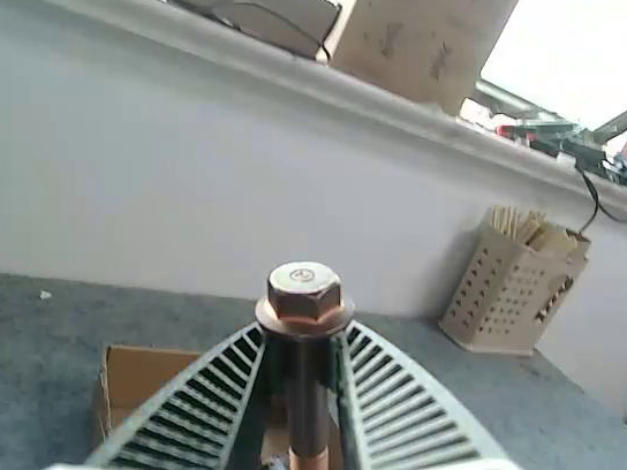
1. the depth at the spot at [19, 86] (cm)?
Close to 43.5 centimetres.
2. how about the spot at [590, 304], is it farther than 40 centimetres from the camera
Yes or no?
yes
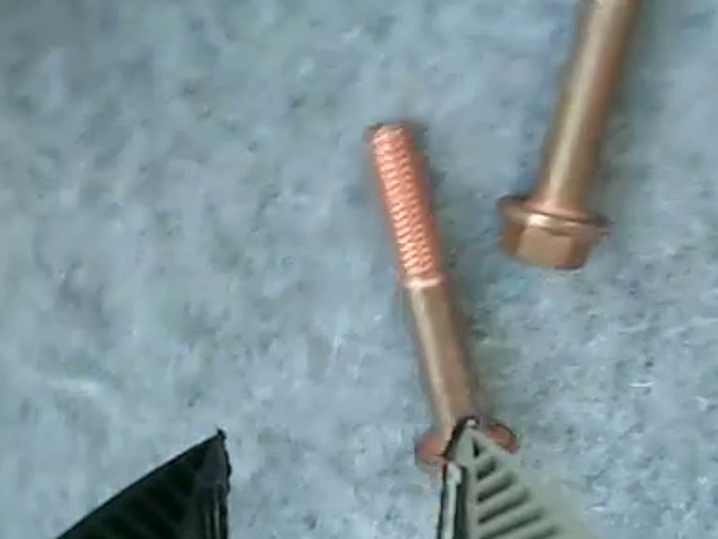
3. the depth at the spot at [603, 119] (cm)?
Close to 15.1 centimetres.
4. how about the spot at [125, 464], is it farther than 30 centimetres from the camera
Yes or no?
no
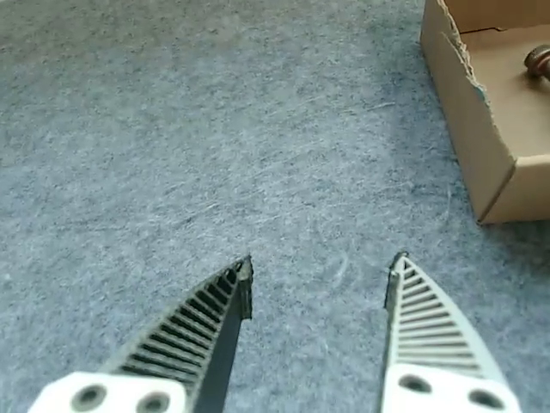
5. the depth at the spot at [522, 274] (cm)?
Close to 17.7 centimetres.
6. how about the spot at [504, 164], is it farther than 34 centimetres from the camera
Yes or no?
no
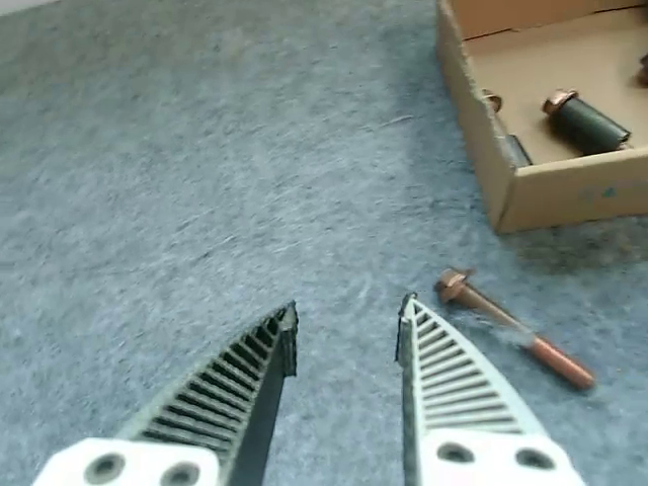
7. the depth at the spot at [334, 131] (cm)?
Close to 28.0 centimetres.
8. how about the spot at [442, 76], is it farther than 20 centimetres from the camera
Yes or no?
yes
